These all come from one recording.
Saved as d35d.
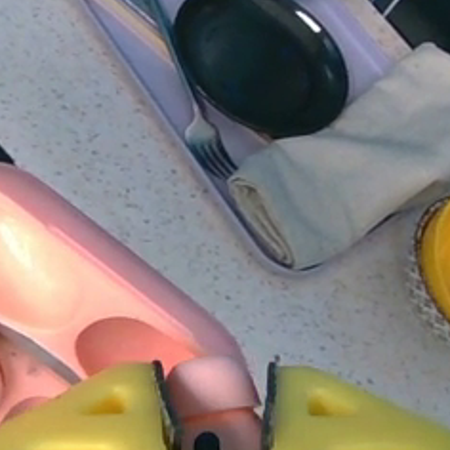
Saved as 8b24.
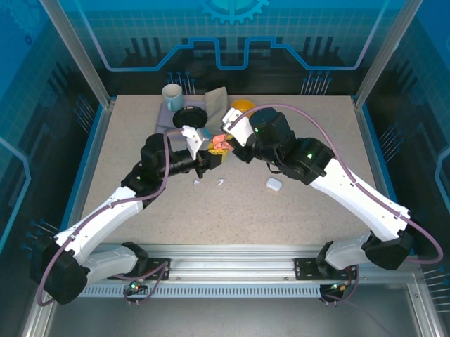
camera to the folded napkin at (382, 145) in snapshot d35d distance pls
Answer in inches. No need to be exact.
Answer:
22 inches
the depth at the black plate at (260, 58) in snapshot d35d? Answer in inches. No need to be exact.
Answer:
23 inches
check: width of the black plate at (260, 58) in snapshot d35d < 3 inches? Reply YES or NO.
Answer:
NO
